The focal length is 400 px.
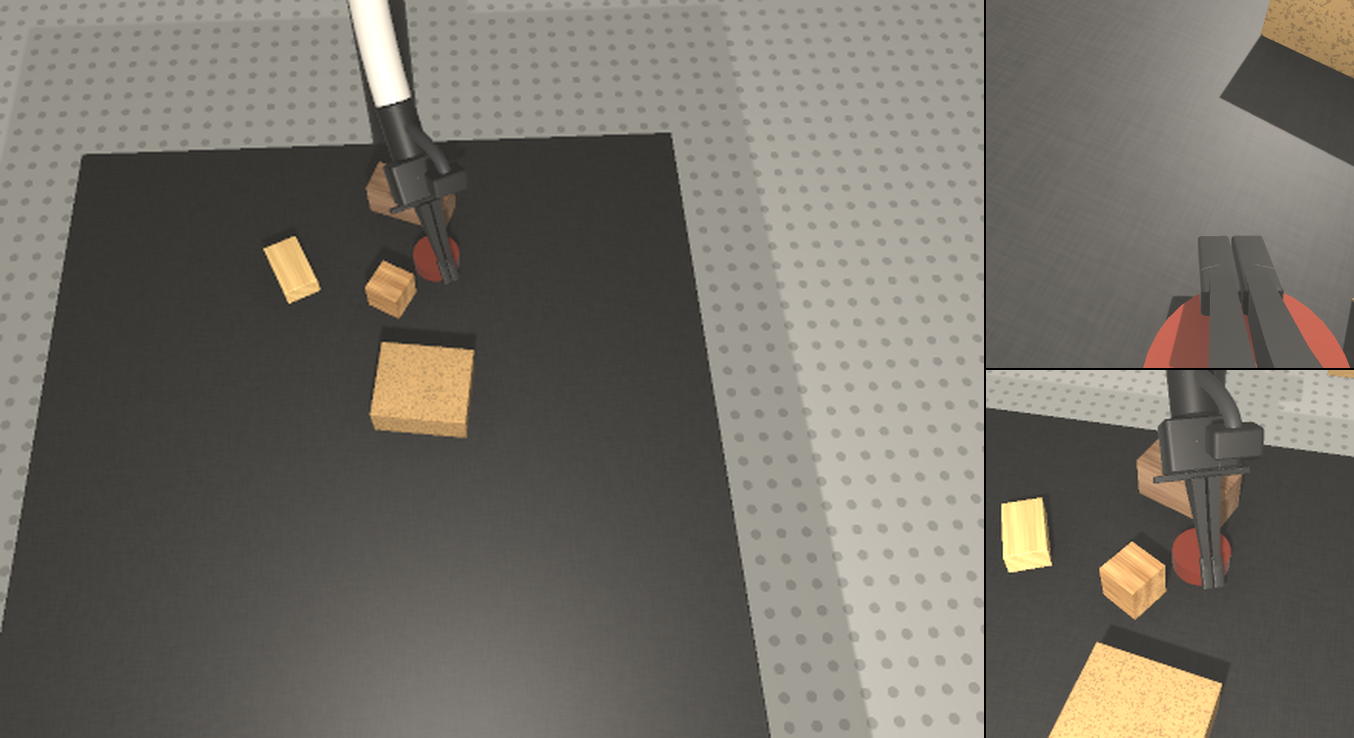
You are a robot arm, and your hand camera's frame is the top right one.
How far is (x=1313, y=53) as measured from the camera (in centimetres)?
18.3

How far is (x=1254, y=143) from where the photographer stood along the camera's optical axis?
16.4cm

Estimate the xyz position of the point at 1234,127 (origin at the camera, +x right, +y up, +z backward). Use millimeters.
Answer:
(27, 24, -167)

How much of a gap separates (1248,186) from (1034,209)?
0.261 ft

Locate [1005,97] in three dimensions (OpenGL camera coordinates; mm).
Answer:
(-68, 36, -172)

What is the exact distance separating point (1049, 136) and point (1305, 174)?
0.103m

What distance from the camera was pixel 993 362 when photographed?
12.6 centimetres

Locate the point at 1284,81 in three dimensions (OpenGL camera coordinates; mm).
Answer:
(52, 46, -179)

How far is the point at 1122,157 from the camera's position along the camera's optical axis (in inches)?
6.28

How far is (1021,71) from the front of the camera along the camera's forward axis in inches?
7.03

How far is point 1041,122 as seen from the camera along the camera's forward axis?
0.166 meters

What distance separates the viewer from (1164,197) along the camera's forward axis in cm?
15.2

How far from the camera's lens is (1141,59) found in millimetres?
184

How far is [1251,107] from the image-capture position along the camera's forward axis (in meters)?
0.172
